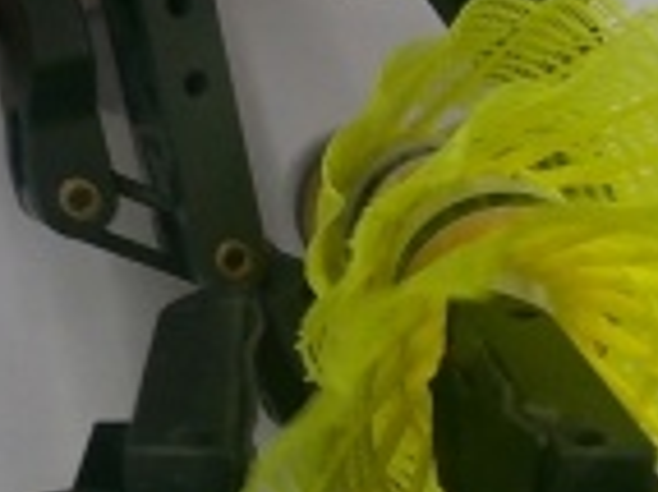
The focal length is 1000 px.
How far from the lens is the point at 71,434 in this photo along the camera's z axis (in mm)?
181

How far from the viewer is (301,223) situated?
21.2cm

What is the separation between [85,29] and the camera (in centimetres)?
12.1

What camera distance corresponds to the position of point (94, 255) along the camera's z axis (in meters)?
0.198

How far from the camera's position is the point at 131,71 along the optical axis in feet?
0.426

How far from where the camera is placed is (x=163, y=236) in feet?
0.439

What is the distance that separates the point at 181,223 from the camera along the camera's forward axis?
0.427ft

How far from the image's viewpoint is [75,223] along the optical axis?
0.410 feet
